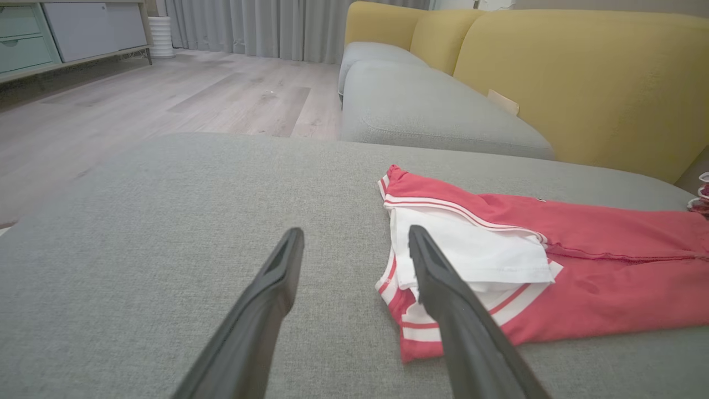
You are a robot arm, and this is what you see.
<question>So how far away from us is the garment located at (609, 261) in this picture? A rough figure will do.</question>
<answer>26 cm</answer>
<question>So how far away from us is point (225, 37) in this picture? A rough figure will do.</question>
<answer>323 cm</answer>
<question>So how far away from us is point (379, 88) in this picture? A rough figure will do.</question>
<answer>89 cm</answer>
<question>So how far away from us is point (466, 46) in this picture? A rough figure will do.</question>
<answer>140 cm</answer>
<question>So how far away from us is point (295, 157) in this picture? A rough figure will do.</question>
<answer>38 cm</answer>
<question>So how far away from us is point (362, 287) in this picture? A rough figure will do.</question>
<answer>22 cm</answer>
